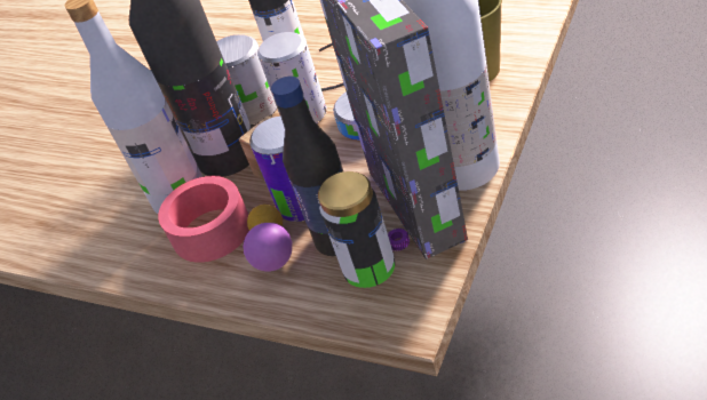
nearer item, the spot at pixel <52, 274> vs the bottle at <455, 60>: bottle at <455, 60>
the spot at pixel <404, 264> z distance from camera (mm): 962
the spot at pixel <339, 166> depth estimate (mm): 926
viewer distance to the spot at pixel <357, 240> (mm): 888
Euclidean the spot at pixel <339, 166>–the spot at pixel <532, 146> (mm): 1106
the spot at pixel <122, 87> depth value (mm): 976
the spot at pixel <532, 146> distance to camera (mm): 1940
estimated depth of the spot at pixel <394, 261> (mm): 953
